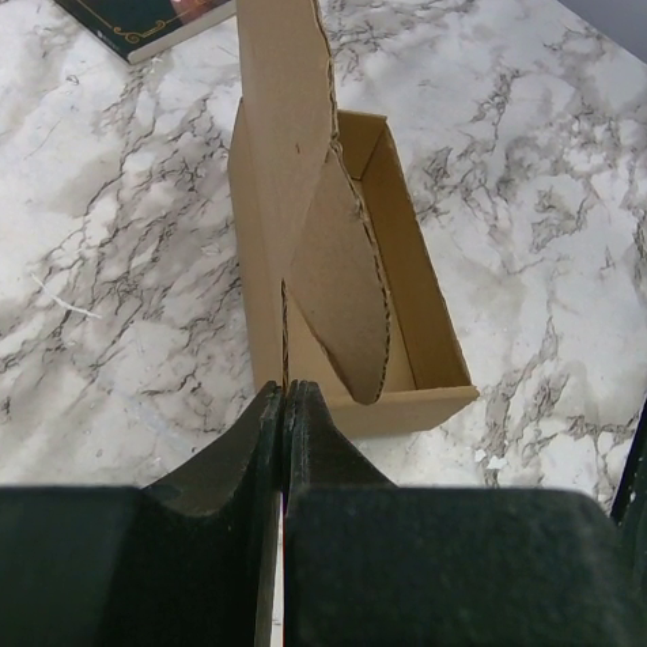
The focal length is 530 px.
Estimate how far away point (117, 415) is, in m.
0.25
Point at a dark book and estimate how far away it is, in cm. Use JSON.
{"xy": [139, 25], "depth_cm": 35.2}
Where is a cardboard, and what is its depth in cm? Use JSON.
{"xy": [347, 314], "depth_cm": 10.5}
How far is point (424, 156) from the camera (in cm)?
38.9
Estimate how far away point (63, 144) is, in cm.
30.7
